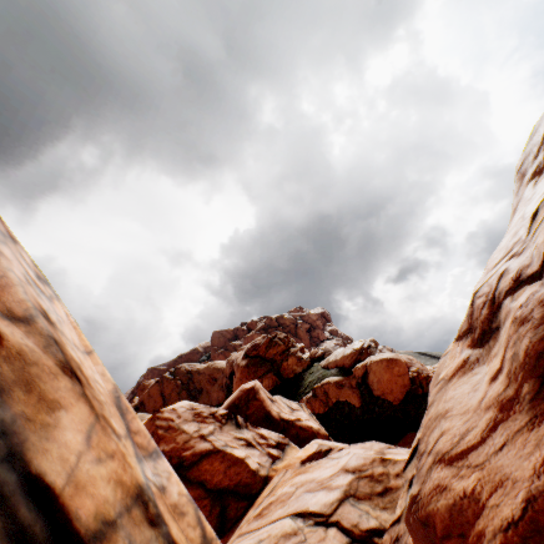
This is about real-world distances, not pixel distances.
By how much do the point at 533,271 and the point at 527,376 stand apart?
237 centimetres

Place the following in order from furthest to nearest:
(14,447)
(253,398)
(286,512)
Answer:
(253,398)
(286,512)
(14,447)

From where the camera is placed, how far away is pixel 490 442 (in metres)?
5.72

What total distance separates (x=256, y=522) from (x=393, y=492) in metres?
4.75

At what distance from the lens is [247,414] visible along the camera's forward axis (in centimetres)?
2316

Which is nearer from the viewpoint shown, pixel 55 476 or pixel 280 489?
pixel 55 476

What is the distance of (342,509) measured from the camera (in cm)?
1029

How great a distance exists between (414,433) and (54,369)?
37613 millimetres

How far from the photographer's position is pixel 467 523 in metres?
5.19

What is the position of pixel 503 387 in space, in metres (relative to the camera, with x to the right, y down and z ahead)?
(3.82, 1.91, 6.24)

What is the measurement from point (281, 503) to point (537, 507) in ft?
32.9

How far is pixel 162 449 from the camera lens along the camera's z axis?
18.3 meters

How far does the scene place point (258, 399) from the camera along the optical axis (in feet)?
77.7

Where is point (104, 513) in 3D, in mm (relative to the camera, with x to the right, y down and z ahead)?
(-2025, 2962, 5017)

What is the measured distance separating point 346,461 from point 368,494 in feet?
5.68

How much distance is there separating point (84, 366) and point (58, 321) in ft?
2.96

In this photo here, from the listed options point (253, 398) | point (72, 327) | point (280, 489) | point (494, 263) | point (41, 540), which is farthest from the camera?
point (253, 398)

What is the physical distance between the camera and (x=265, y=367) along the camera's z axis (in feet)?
202

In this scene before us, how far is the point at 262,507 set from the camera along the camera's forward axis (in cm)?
1422

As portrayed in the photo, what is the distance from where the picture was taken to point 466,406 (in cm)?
724

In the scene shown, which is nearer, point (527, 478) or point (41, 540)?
point (41, 540)

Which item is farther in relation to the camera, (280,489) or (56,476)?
(280,489)

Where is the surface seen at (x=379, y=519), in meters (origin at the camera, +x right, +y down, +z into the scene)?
(2.82, 6.40, 9.99)
